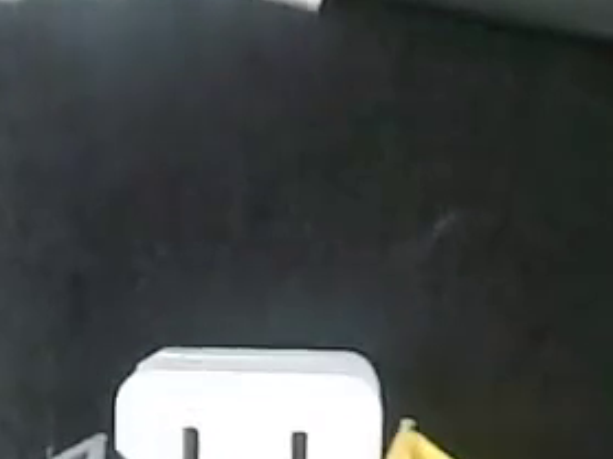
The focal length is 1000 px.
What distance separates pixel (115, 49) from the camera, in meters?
about 0.119 m
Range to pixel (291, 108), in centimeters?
about 12.1 cm
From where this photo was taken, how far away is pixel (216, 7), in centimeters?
about 12.0 cm
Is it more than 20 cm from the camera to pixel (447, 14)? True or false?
false
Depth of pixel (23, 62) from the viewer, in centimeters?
about 11.8 cm
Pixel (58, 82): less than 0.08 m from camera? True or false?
false
